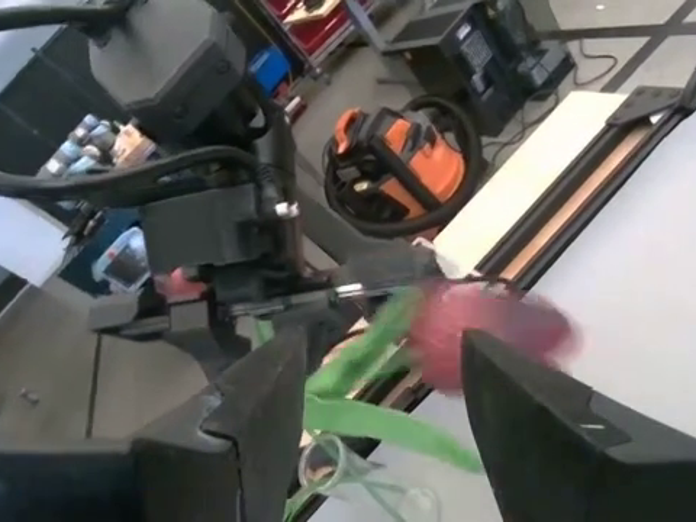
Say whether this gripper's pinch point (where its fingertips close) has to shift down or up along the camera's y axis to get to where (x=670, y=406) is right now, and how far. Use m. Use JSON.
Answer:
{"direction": "down", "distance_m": 0.093}

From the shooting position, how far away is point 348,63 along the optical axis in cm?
389.4

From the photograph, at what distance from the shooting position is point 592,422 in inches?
2.55

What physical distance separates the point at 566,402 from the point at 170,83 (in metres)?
0.191

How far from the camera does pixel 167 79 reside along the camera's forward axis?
0.196 metres

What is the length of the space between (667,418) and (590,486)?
1.234ft

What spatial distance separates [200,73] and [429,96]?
2.002 metres

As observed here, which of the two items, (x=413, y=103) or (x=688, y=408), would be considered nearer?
(x=688, y=408)

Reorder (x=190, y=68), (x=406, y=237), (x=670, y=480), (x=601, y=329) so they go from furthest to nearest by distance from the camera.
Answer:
(x=406, y=237) → (x=601, y=329) → (x=190, y=68) → (x=670, y=480)

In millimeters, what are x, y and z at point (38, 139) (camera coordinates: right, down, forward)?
(-2462, -963, 3676)

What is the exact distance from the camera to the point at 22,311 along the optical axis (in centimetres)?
497.8

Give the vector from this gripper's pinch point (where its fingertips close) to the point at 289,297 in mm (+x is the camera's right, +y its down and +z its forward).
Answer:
(-39, 0, 131)

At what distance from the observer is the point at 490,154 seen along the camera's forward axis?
2.076 meters

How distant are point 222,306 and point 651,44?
2.248 metres

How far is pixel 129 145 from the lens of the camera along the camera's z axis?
2337 millimetres

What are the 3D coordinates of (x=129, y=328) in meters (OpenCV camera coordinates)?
(-0.115, 0.036, 0.245)

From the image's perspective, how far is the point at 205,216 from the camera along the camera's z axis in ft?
0.667

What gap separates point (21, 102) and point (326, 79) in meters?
2.413

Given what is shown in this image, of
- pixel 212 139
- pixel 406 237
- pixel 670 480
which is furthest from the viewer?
pixel 406 237

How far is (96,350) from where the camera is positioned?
12.184ft

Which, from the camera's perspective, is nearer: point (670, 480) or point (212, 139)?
point (670, 480)

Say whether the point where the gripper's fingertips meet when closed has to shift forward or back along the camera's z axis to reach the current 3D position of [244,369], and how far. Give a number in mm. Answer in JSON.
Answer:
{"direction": "back", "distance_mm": 29}

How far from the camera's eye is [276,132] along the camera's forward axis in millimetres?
259

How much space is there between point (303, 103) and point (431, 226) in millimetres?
2627

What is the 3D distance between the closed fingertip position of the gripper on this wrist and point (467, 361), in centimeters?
1.8

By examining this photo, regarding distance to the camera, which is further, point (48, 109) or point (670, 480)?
point (48, 109)

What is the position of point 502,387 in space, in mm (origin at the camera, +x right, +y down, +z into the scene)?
(28, 23, 84)
